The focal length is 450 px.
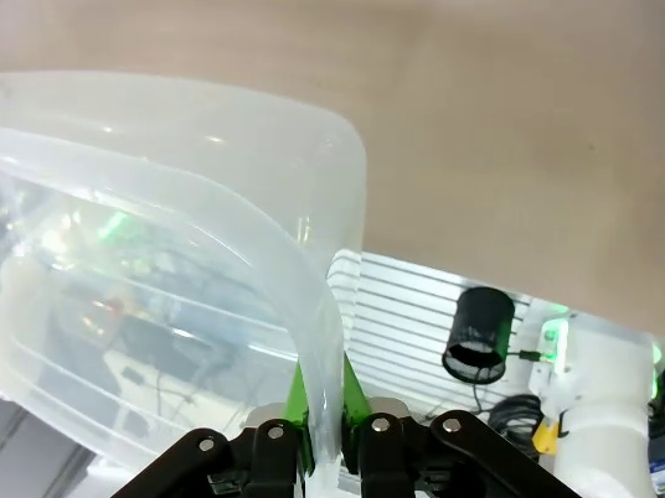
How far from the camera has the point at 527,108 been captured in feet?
0.889

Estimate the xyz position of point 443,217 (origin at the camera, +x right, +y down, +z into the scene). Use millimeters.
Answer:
(88, -26, 353)

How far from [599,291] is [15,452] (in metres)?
3.373

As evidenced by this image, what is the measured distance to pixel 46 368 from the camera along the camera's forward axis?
0.800ft

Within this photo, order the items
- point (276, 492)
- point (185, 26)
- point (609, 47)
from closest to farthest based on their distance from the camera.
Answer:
point (276, 492), point (609, 47), point (185, 26)

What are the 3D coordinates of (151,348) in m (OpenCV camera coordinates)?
(-0.111, 0.061, 0.259)

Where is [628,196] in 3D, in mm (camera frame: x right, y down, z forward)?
(212, -41, 275)

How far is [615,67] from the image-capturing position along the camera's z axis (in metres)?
0.227

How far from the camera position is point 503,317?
0.533m

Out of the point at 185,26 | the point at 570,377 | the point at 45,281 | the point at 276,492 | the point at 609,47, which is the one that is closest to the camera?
the point at 276,492

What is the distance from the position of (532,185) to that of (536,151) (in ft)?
0.090

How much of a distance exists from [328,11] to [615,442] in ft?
1.495

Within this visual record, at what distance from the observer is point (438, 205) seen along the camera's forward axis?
1.142 feet

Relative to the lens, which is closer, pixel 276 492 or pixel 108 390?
pixel 276 492

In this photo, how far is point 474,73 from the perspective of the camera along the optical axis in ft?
0.892

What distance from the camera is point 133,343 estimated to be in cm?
26.0

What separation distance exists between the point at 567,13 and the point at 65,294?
1.207 feet

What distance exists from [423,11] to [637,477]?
444 millimetres

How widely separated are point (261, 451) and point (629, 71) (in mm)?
288

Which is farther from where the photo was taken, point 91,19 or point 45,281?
point 91,19

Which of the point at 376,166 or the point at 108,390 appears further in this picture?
the point at 376,166

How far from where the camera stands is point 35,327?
25.8 centimetres

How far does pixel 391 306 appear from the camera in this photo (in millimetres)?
652
